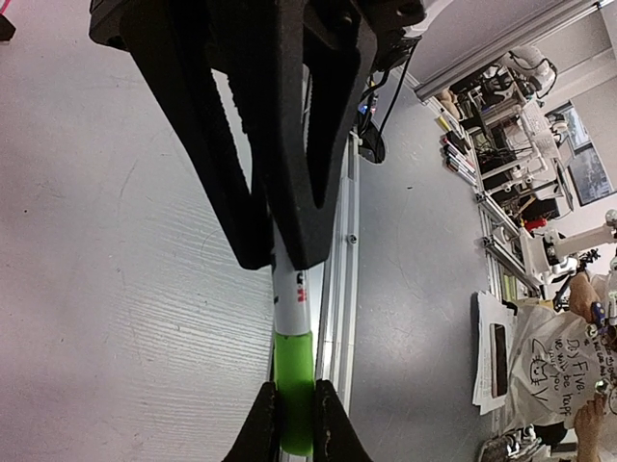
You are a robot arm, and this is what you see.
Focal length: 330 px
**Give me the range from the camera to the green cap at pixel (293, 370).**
84 mm

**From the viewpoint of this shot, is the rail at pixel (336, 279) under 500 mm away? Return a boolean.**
true

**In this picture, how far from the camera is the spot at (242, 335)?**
277 mm

